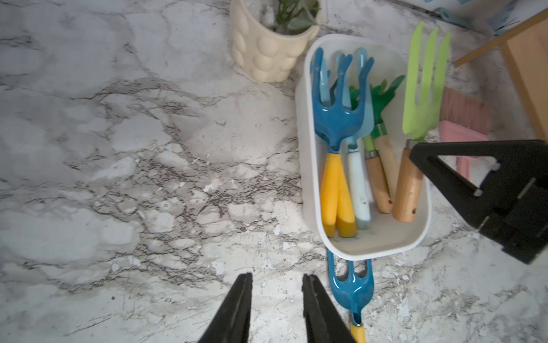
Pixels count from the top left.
the cream plant pot at [267, 53] relative offset (hand frame)	left: 1.0 centimetres; up: 10.4 centimetres; forward: 17.5 centimetres
